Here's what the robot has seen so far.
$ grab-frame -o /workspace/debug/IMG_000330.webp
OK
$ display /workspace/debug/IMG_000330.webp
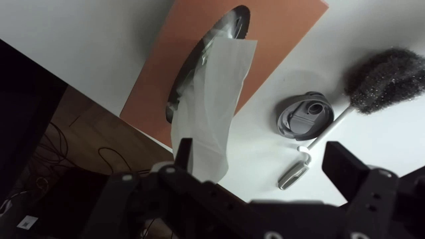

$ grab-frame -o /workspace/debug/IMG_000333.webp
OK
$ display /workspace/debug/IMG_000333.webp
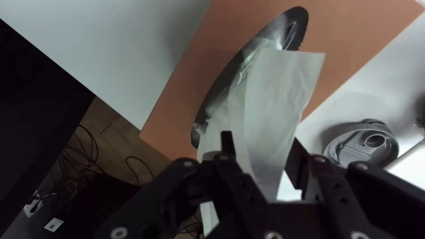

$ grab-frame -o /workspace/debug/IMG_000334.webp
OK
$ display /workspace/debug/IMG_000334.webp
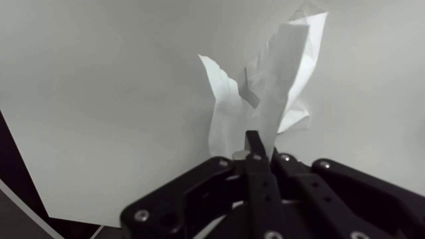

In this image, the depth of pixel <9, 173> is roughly 905 mm.
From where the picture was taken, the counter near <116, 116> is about 366 mm away.
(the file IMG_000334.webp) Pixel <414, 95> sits 259 mm from the camera.
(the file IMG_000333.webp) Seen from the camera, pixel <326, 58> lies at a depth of 173 mm.
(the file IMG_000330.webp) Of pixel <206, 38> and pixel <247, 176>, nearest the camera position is pixel <206, 38>.
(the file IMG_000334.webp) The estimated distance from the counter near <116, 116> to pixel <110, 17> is 139 mm.
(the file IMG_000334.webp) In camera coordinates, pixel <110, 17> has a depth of 305 mm.
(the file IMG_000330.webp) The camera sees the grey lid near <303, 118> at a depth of 384 mm.
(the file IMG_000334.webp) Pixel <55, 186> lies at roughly 473 mm from the camera.
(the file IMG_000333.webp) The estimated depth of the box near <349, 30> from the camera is 161 mm.
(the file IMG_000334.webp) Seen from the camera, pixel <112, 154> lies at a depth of 400 mm.
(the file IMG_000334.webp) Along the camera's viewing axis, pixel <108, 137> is 387 mm out.
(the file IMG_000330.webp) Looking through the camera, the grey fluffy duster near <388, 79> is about 295 mm away.
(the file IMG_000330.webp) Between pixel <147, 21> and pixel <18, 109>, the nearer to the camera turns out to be pixel <147, 21>.
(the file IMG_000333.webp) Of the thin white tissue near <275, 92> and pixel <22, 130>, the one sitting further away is pixel <22, 130>.
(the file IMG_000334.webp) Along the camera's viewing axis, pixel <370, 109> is 275 mm out.
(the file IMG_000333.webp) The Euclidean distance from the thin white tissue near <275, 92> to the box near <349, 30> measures 76 mm.
